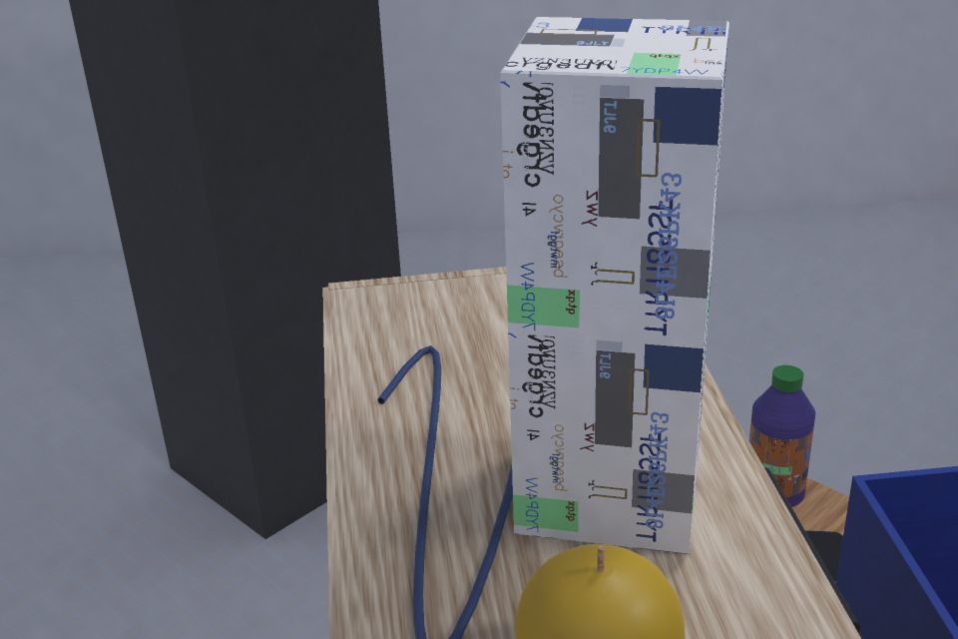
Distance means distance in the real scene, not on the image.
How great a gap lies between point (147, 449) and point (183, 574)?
1.630ft

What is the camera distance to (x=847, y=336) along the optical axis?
318.0 cm

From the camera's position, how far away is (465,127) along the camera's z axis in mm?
3706

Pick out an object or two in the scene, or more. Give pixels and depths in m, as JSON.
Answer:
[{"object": "bottle", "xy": [784, 431], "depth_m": 1.129}]

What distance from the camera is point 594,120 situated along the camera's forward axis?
0.403 m

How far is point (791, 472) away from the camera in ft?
3.788

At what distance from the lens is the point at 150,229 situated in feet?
7.665

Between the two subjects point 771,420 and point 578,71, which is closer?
point 578,71

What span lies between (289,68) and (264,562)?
3.459 ft

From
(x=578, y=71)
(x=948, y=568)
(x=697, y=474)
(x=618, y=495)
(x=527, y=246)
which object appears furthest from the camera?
(x=948, y=568)

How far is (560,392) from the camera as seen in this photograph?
46.4 cm

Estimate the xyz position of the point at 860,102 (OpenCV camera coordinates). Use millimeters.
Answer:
(1257, -714, 3749)

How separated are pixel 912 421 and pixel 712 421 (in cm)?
244.9

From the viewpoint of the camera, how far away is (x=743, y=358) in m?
3.102

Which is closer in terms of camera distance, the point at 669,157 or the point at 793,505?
the point at 669,157

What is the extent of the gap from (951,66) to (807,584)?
364.6 cm

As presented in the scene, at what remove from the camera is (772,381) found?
1.134m

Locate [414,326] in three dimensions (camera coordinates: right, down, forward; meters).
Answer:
(-0.038, 0.004, 0.670)
